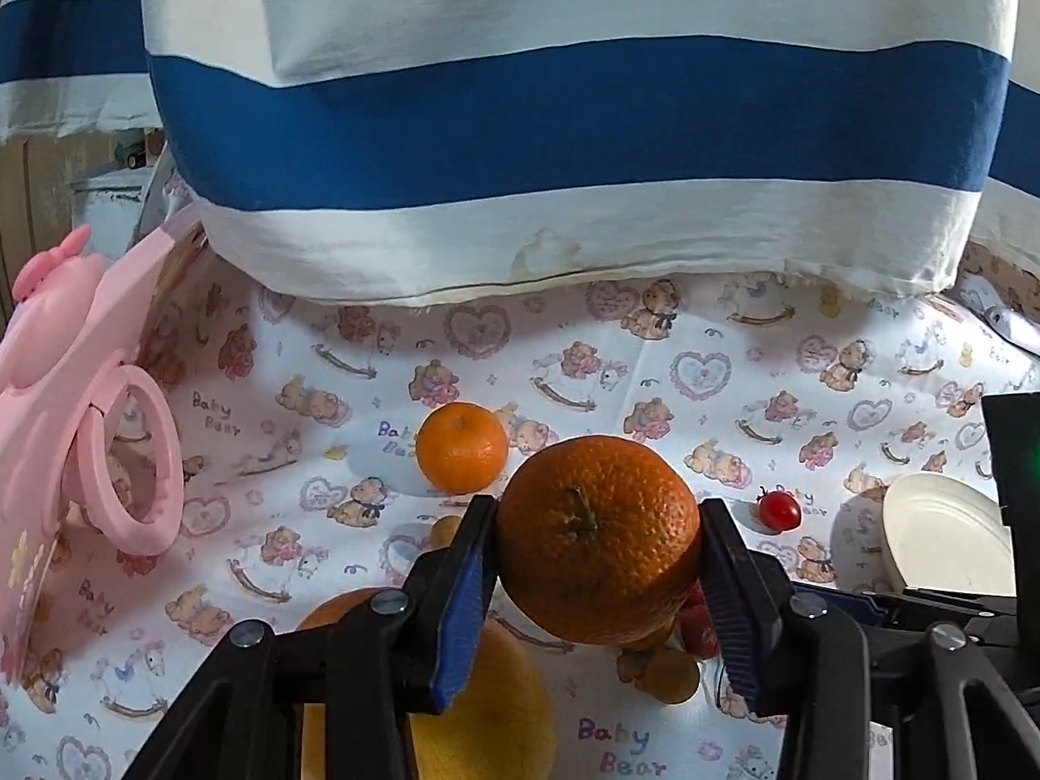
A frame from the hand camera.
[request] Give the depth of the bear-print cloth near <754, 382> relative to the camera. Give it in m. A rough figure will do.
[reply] 0.29 meters
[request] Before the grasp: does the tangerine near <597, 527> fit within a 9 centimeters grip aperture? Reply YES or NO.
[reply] YES
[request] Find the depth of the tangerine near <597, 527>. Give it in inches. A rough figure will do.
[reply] 4 inches
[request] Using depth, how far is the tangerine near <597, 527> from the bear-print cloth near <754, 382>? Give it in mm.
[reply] 216 millimeters
